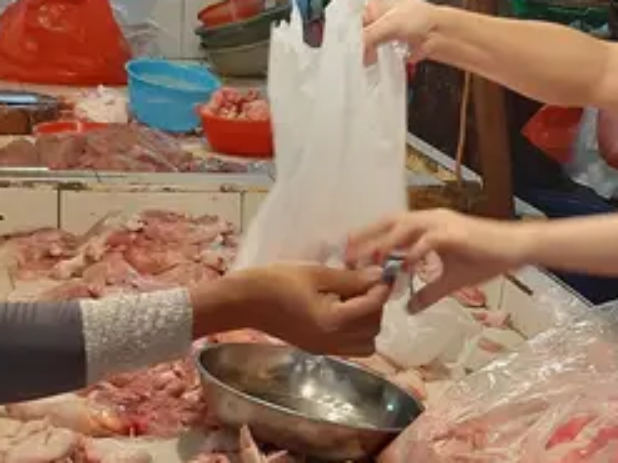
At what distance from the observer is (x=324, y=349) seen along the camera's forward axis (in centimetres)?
268

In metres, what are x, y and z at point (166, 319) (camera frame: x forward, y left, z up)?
(2.40, 0.24, -0.15)

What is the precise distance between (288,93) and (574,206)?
14.7 feet

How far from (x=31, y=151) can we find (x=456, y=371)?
2317 mm

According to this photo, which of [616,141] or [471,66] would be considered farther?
[616,141]

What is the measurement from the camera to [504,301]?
4.52m

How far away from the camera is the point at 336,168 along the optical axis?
2858 mm

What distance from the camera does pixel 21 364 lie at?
2.31m

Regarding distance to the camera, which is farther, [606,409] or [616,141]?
[616,141]

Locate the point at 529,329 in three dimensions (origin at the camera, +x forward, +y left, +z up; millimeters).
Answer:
(4345, -675, -299)

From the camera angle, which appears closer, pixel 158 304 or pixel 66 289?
pixel 158 304

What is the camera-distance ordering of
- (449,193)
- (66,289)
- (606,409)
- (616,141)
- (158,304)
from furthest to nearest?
(616,141) → (449,193) → (66,289) → (606,409) → (158,304)

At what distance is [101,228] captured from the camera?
497 cm

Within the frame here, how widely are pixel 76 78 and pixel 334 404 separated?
4.42 m

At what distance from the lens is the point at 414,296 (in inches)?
111

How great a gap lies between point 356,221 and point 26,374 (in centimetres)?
80

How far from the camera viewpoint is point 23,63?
7640mm

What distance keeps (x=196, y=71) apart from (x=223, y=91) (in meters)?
0.53

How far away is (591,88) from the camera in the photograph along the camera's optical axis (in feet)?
11.3

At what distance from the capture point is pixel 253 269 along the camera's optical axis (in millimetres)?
2584

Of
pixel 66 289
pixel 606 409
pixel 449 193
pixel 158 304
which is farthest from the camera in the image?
pixel 449 193

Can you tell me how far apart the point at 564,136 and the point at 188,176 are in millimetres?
3277

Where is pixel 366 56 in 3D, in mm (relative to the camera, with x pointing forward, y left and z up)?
(3135, -127, 380)
